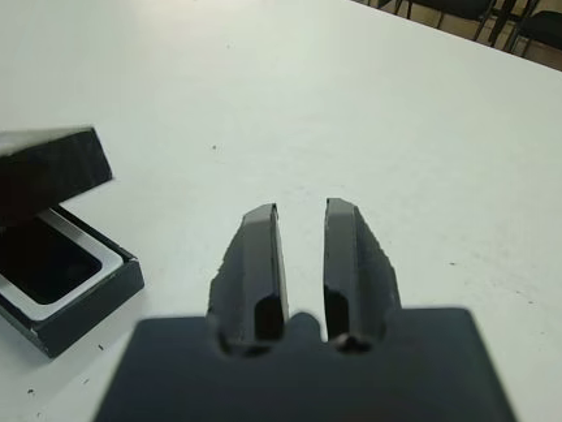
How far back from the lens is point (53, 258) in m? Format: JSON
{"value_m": 0.182}
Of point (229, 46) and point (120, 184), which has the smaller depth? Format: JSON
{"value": "point (120, 184)"}
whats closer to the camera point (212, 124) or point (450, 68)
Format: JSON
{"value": "point (212, 124)"}
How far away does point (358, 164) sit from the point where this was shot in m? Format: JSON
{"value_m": 0.297}
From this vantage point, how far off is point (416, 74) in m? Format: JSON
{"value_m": 0.434}
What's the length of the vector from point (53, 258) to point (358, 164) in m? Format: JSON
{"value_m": 0.207}
